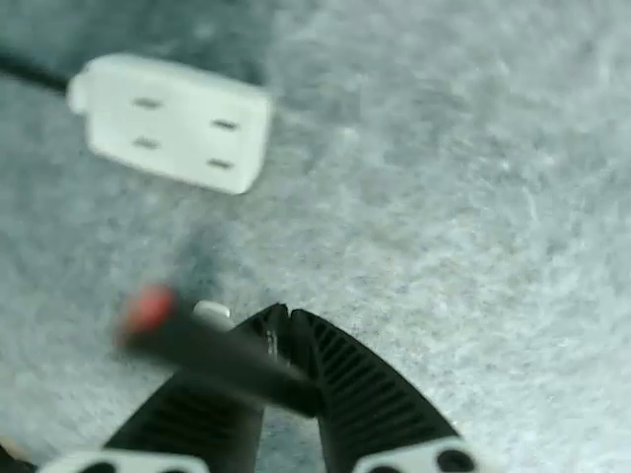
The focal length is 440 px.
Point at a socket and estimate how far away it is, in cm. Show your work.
Location: (173, 123)
Edge pixels: (68, 91), (265, 146)
Size in pixels = sqrt((265 - 68)^2 + (146 - 91)^2) = 205 px
Real size ≈ 5.9 cm
Depth = focal length * real size / size in pixels = 440 * 5.9 / 205 = 12.7 cm
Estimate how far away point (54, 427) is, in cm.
22.3
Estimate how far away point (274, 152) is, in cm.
14.4
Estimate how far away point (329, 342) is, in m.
0.114
